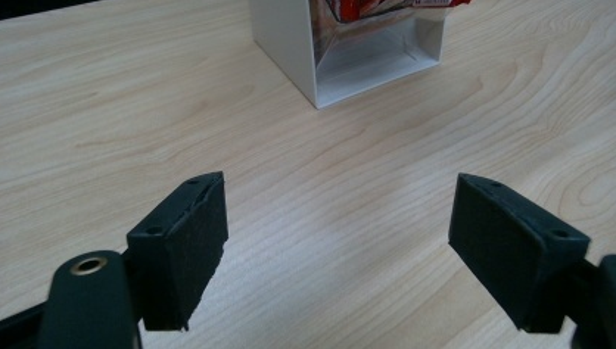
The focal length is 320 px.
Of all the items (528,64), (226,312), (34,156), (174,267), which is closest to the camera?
(174,267)

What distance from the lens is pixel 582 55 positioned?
32.1 centimetres

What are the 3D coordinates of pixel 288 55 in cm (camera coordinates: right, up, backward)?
(-1.6, 10.0, -26.6)

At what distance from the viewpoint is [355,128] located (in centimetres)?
24.8

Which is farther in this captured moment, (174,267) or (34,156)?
(34,156)

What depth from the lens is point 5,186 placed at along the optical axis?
0.683 ft

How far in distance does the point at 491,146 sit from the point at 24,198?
0.323m

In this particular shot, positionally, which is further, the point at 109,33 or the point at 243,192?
the point at 109,33

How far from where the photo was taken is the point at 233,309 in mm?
165

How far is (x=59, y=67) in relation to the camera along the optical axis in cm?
29.0

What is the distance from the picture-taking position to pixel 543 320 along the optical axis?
0.069 metres

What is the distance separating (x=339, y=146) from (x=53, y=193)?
193 millimetres

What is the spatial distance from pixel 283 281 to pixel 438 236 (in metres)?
0.097

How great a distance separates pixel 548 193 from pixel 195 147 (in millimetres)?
248

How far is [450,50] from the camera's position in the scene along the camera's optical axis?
12.58 inches

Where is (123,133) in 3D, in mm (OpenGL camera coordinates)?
(-139, 31, -240)

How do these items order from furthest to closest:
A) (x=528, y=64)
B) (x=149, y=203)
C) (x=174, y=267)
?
(x=528, y=64) > (x=149, y=203) > (x=174, y=267)

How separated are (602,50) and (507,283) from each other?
0.389 metres

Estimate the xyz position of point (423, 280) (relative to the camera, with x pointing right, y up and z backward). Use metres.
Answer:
(0.064, -0.059, -0.176)

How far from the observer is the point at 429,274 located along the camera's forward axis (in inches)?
7.04

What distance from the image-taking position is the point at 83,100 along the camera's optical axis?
0.861 ft

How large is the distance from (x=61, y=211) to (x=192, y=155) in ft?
0.281

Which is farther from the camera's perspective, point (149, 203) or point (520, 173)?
point (520, 173)
